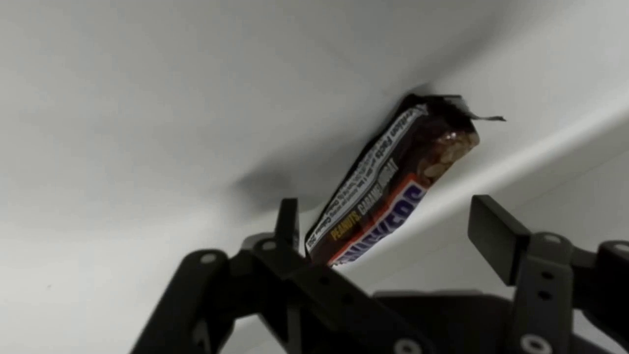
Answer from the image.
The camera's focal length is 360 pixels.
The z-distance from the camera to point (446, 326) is 83 millimetres.
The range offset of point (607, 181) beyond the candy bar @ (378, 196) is 143 millimetres.
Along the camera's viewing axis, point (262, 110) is 119 millimetres out.
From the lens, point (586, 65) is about 174 millimetres away.
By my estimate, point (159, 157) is 118 millimetres from the camera.
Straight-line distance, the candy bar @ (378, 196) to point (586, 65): 122 millimetres.
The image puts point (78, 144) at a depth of 104 millimetres.
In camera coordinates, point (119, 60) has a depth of 89 millimetres.
